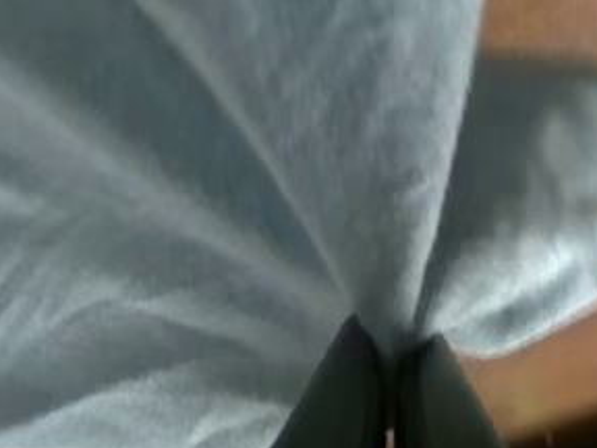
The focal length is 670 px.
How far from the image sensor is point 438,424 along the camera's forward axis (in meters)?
0.073

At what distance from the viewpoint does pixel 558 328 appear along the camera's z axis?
282mm

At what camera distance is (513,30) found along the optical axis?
0.726ft

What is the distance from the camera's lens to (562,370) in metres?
0.294

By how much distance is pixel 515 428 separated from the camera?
318 millimetres

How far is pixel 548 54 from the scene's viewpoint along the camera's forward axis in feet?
0.731

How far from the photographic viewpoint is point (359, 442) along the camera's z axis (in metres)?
0.072

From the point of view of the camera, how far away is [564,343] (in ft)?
0.938
